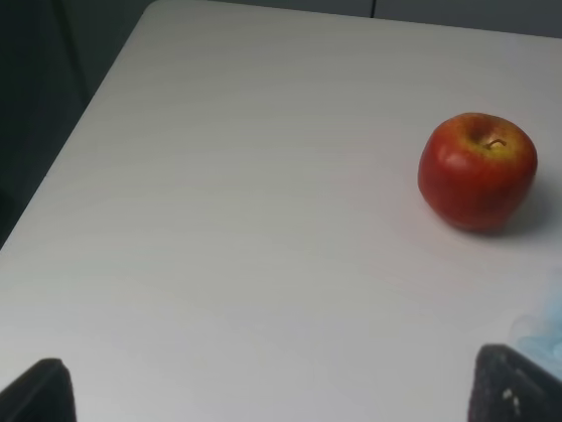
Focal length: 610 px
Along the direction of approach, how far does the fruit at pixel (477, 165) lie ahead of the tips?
29.5 centimeters.
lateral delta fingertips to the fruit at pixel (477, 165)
Right by 15.5 centimeters.
